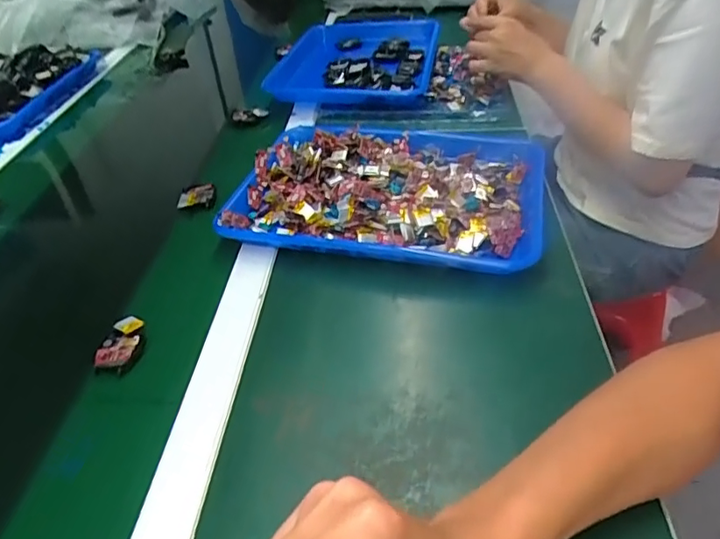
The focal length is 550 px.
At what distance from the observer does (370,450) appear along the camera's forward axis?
1.309 feet

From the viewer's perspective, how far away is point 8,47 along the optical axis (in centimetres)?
107.3

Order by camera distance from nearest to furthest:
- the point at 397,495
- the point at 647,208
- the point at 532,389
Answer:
the point at 397,495 < the point at 532,389 < the point at 647,208

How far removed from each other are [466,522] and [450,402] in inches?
5.54

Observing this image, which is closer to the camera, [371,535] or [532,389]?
[371,535]

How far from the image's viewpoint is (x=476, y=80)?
0.85 m

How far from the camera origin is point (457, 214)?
0.57 meters

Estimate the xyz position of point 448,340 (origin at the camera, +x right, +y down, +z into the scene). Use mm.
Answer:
(76, 61, 473)

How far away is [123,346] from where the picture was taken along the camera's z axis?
18.92 inches

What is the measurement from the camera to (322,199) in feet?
2.01

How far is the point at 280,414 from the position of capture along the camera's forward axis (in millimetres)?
428

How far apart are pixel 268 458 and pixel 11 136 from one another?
2.438ft

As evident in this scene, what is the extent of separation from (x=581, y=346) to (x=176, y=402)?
1.113ft

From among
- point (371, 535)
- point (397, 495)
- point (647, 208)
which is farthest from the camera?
point (647, 208)

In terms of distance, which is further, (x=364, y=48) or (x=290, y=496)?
(x=364, y=48)

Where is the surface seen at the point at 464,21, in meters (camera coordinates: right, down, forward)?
(0.165, -0.390, 0.867)

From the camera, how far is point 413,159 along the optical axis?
67.0 centimetres

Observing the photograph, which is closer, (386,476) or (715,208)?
(386,476)

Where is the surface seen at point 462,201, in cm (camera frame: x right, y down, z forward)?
(11.1, -7.3, 59.5)

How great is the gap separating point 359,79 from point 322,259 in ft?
1.22

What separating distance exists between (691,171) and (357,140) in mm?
468

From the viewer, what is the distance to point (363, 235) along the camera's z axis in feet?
1.78

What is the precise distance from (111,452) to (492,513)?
284 millimetres
